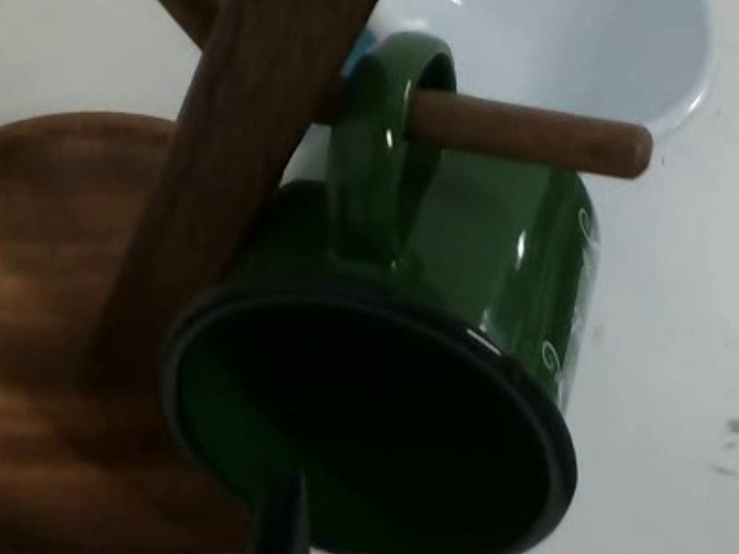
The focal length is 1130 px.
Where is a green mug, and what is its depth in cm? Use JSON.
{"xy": [354, 403], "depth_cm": 29.5}
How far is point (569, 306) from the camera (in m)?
0.242
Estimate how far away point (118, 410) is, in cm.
32.2
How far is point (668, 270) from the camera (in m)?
0.445
